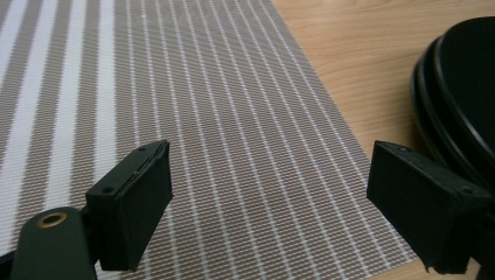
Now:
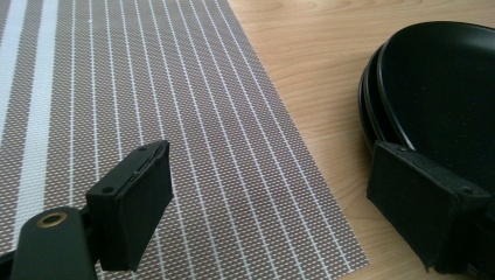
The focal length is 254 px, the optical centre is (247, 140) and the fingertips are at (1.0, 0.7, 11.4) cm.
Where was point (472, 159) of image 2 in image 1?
out of view
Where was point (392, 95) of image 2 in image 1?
[457, 89]
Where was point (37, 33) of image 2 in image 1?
[99, 28]
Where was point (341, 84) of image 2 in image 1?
[387, 80]
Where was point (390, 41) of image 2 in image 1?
[446, 36]
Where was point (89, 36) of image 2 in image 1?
[144, 30]
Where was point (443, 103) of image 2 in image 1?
out of view
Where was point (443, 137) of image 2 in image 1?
out of view
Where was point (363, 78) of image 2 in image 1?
[416, 73]
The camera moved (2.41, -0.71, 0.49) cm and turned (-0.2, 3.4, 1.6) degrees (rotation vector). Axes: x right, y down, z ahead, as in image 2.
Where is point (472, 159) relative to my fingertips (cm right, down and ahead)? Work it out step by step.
In image 1: out of view, so can't triangulate
Estimated depth ≈ 15.9 cm
Right of the camera = (x - centre x) × depth / focal length = (472 - 247) × 15.9 / 254 = 14.1 cm
Down from the camera = (y - centre y) × depth / focal length = (159 - 140) × 15.9 / 254 = 1.2 cm
From the fingertips = (right, down, depth) - fingertips = (14.1, 1.2, 15.9) - (1.0, 0.7, 11.4) = (13.1, 0.5, 4.5) cm
Between the fingers? no
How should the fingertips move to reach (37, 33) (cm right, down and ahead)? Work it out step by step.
In image 1: (99, 28)
Lens distortion: small
With the camera's turn undone = (99, 28) rotated by (0.2, -3.4, -1.6) degrees = (75, 27)
Shift in x = 75 - 37 = 38 px
Pixels from centre = 75 - 247 = -172 px
Depth = (focal length × move right - pixels from centre × move ahead) / shift = (254 × 2.41 - (-172) × 0.49) / 38 = (612.14 - (-84.28)) / 38 = 696.42 / 38 = 18.3 cm
Right of the camera ≈ -15.3 cm
Down from the camera ≈ -7.8 cm
From the fingertips = (right, down, depth) - fingertips = (-15.3, -7.8, 18.3) - (1.0, 0.7, 11.4) = (-16.3, -8.5, 6.9) cm
Between the fingers? no
